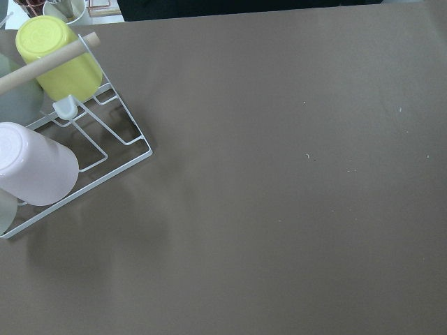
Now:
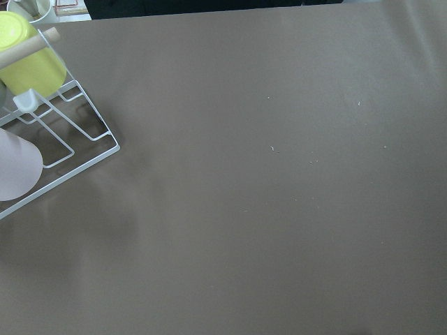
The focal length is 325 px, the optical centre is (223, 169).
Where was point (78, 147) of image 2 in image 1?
[111, 151]
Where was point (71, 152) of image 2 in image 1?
[104, 156]
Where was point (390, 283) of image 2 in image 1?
[432, 302]
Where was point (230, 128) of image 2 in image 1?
[264, 133]
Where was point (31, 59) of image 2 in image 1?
[70, 64]
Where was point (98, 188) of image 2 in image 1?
[130, 193]
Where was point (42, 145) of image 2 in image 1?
[76, 148]
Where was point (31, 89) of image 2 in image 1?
[70, 95]
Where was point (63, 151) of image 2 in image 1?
[96, 154]
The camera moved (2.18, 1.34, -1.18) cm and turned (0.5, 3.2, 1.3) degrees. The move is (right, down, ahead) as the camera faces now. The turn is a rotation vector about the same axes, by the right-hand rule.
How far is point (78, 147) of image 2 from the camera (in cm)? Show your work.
In image 1: (111, 151)
Lens distortion: small
With the camera's turn undone = (111, 151) rotated by (-0.5, -3.2, -1.3) degrees = (90, 156)
Shift in x = 90 − 78 = 12 px
Pixels from centre = 90 − 223 = -133 px
Depth = (focal length × move right − pixels from centre × move ahead) ÷ shift = (325 × 2.18 − (-133) × (-1.18)) ÷ 12 = (708.5 − 156.94) ÷ 12 = 551.56 ÷ 12 = 46.0 cm
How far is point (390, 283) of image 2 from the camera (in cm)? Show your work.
In image 1: (432, 302)
Lens distortion: small
With the camera's turn undone = (432, 302) rotated by (-0.5, -3.2, -1.3) degrees = (411, 296)
Shift in x = 411 − 390 = 21 px
Pixels from centre = 411 − 223 = 188 px
Depth = (focal length × move right − pixels from centre × move ahead) ÷ shift = (325 × 2.18 − 188 × (-1.18)) ÷ 21 = (708.5 − (-221.84)) ÷ 21 = 930.34 ÷ 21 = 44.3 cm
